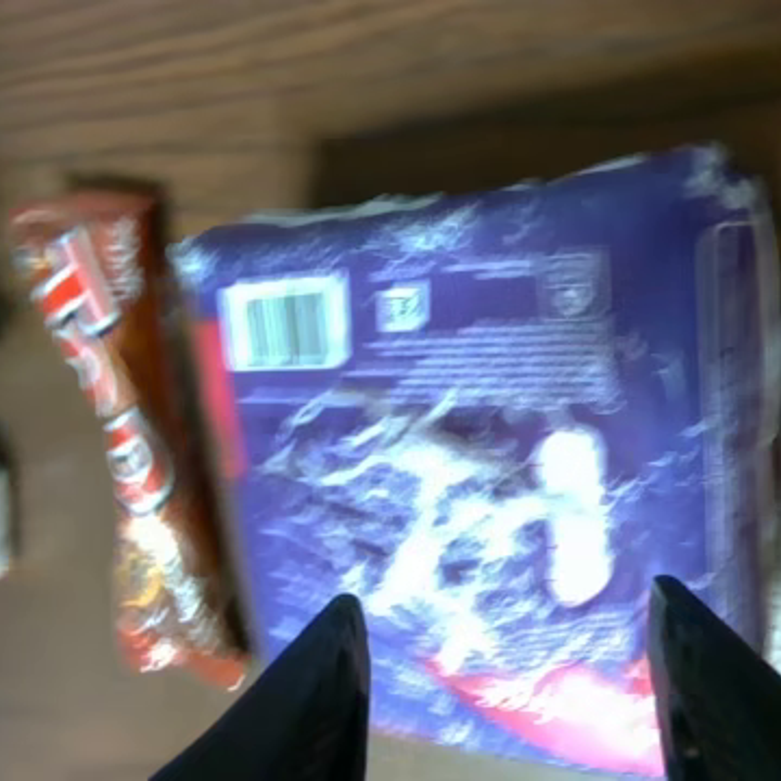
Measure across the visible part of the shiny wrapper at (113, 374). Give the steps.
True size ≈ 17.0 cm
Opposite edges: (78, 191), (170, 664)
Size in pixels = sqrt((170 - 78)^2 + (664 - 191)^2) = 482 px
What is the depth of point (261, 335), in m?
0.163
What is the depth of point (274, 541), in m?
0.175
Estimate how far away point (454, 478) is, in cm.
15.0
